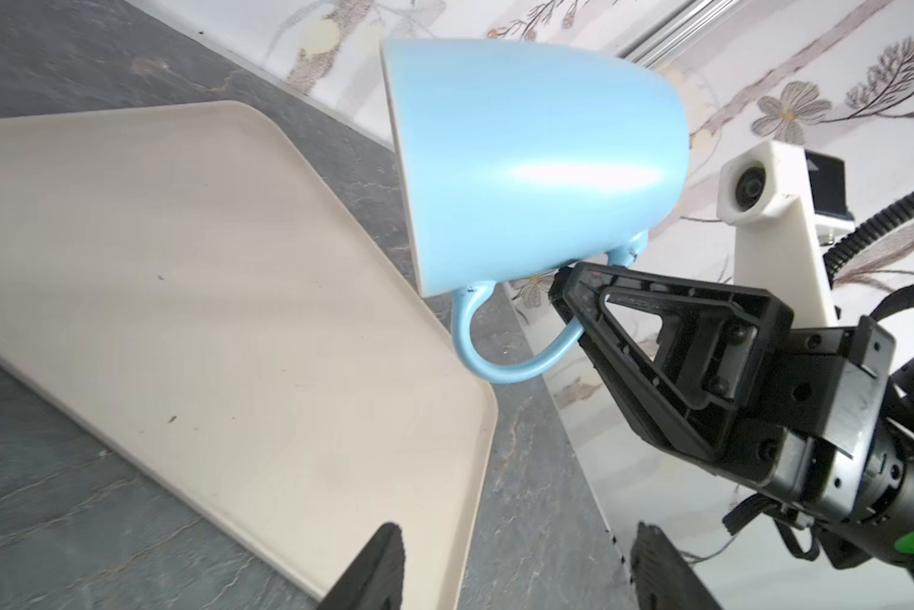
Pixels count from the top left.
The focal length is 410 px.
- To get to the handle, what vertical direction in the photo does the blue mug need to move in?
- Down
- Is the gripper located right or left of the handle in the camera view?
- Right
